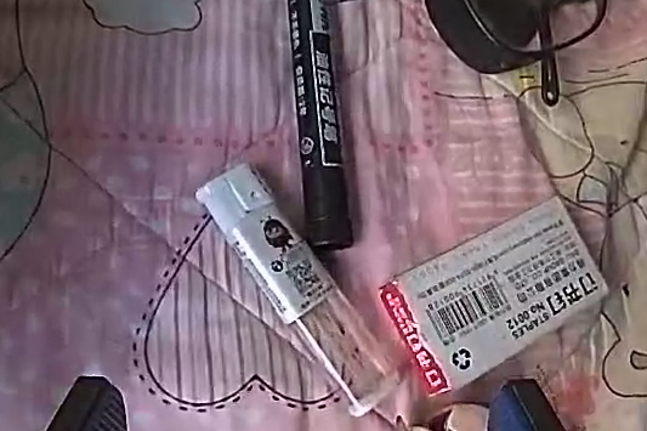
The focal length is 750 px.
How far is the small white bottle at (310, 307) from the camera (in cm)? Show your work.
Physical span ~ 8.4 cm
Edge pixels: (216, 177), (380, 403)
Span in pixels = sqrt((380 - 216)**2 + (403 - 177)**2) = 279 px
Distance from the camera = focal length * physical span / span in pixels = 750 * 8.4 / 279 = 22.6 cm
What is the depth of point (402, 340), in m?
0.225
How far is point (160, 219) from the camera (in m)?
0.220
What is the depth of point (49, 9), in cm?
23.0
